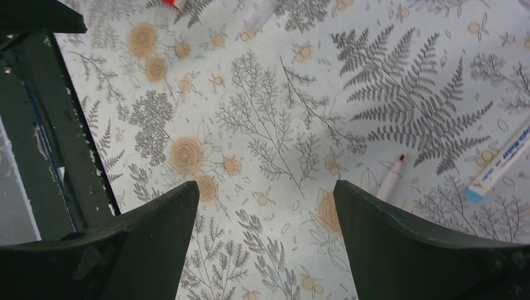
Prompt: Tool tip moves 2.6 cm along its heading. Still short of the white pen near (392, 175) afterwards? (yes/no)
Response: yes

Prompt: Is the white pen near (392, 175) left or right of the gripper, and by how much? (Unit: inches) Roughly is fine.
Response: 4 in to the right, more or less.

